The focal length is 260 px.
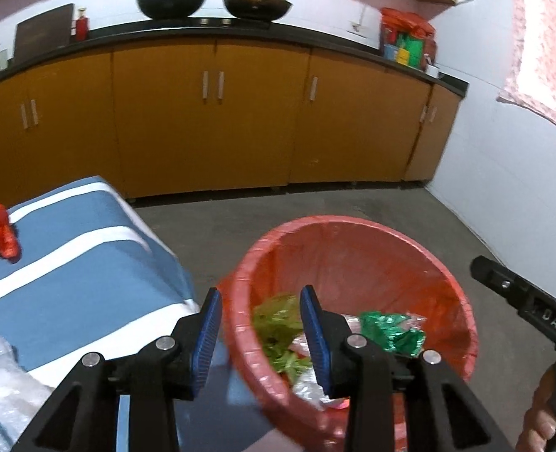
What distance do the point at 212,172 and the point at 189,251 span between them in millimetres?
365

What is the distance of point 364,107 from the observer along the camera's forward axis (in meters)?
1.104

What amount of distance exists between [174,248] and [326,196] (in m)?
0.821

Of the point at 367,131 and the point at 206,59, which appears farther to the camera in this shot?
the point at 367,131

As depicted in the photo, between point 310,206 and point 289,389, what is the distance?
1.141 meters

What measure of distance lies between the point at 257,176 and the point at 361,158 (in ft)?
1.903

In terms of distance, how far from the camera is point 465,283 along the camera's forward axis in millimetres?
976

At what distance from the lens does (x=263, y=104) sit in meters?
0.953

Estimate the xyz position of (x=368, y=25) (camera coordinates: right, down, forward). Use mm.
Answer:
(655, -1391, 1299)

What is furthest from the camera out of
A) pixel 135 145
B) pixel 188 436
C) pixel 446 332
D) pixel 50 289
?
pixel 135 145

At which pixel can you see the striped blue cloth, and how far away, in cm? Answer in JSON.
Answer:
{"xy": [67, 283], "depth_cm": 18.5}

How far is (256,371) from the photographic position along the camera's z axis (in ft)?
0.551

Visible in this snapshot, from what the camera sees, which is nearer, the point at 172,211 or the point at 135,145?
the point at 135,145

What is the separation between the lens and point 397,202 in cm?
144.9

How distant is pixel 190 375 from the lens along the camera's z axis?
0.203 feet

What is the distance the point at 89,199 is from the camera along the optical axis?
287 mm

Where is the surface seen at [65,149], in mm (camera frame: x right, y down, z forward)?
(-848, -316, 730)

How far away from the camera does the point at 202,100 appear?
85.8 cm
